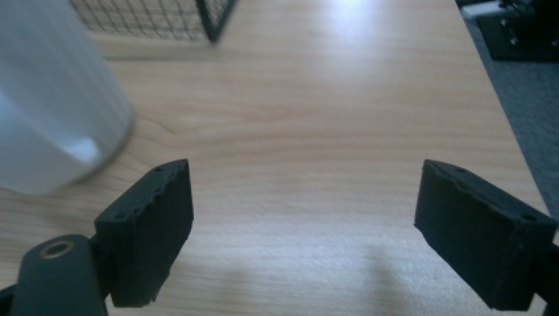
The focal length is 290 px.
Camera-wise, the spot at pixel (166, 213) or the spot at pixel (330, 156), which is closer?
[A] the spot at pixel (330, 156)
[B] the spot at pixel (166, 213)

[B] the spot at pixel (166, 213)

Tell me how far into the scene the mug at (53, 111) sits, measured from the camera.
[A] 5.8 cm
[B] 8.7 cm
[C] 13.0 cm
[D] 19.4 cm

[C] 13.0 cm

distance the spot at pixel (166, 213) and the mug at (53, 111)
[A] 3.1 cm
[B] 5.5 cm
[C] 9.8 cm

[C] 9.8 cm

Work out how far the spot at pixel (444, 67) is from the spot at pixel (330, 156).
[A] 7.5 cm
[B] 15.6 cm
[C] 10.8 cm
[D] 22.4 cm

[C] 10.8 cm

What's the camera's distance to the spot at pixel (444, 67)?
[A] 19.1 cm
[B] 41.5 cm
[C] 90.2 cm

[A] 19.1 cm

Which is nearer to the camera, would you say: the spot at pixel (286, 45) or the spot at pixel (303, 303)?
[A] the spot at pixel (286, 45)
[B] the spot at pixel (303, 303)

[B] the spot at pixel (303, 303)

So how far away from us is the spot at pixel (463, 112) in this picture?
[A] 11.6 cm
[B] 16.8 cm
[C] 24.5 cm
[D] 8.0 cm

[B] 16.8 cm

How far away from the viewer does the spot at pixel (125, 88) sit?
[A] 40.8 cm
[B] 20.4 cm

[B] 20.4 cm

